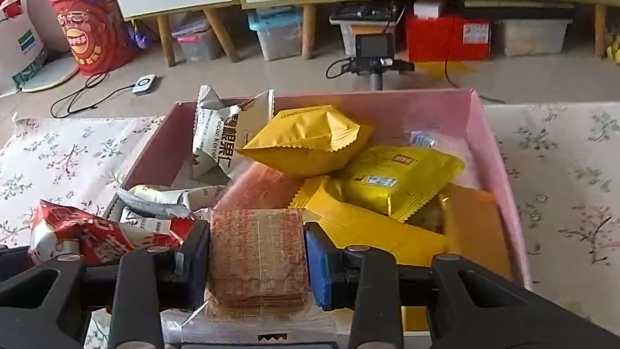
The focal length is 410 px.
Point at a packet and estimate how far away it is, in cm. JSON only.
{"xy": [313, 139], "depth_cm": 23.7}
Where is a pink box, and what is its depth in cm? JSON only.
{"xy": [452, 112], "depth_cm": 29.8}
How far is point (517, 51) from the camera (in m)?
0.949
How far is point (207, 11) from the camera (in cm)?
115.2
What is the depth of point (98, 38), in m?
1.343
